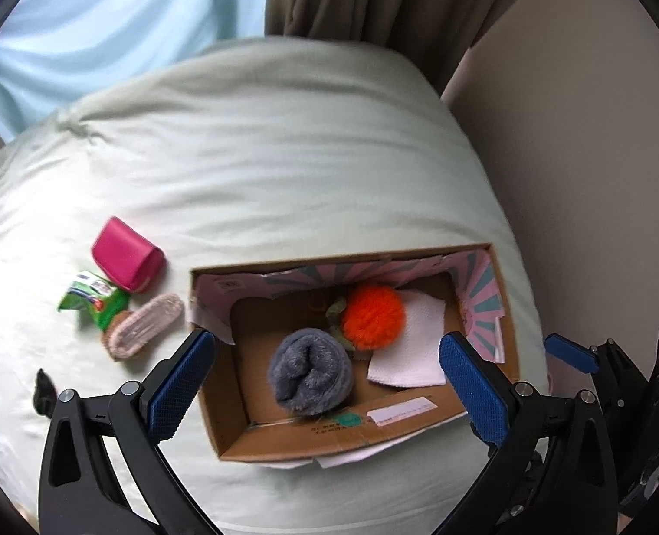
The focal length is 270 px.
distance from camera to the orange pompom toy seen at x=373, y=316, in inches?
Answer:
9.6 in
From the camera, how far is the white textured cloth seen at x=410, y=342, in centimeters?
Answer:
27.9 cm
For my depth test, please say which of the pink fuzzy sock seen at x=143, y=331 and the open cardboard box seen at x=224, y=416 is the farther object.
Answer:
the pink fuzzy sock
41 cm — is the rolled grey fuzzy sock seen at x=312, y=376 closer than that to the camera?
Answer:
yes
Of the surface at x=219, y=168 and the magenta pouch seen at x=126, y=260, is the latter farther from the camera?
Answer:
no
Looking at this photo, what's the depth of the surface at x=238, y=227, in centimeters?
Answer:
31.2 cm
